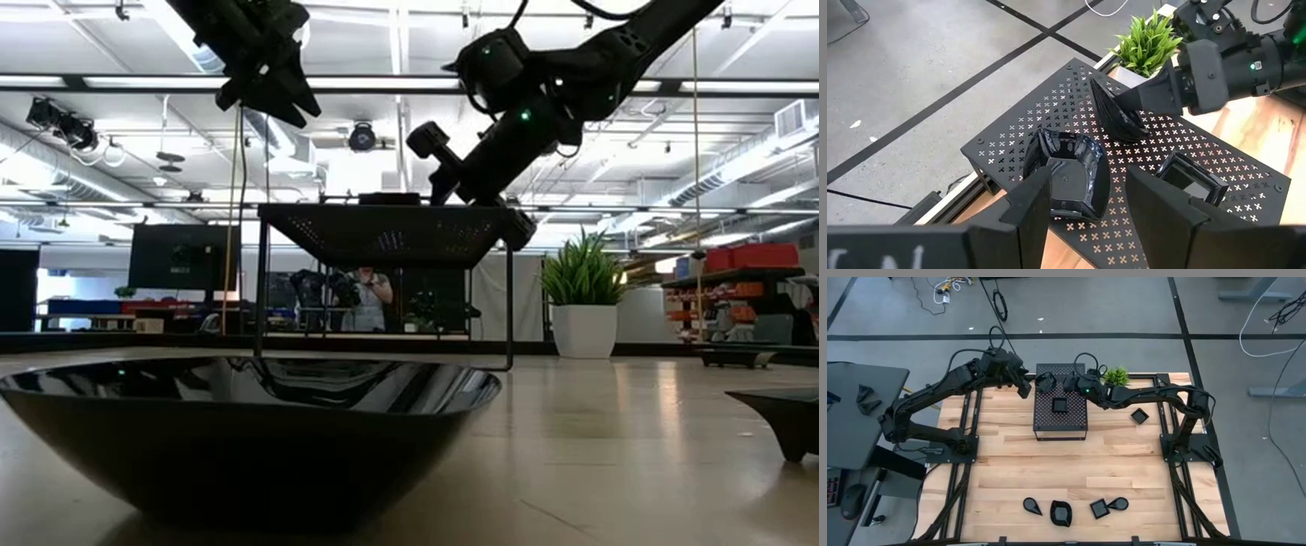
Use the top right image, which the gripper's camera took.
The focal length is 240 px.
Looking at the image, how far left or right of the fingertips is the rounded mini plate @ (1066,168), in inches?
Left 0.5 in.
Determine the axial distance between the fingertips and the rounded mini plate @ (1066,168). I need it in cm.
Approx. 13.5 cm.
